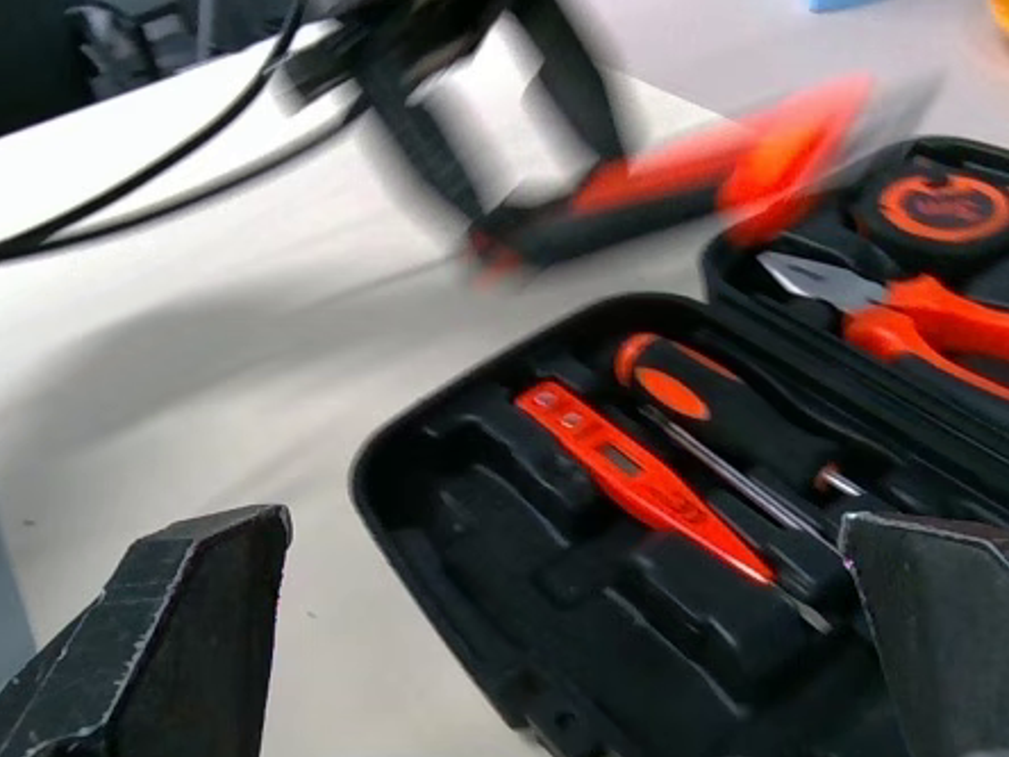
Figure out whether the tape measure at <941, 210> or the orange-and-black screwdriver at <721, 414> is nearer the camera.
orange-and-black screwdriver

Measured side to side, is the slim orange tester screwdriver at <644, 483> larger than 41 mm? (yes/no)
no

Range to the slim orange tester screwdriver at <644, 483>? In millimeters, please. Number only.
255

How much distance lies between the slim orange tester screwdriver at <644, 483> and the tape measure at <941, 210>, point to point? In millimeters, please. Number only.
159

